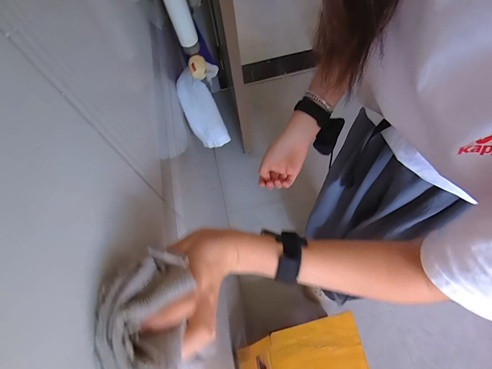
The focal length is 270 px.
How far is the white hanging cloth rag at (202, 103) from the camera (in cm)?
72.8
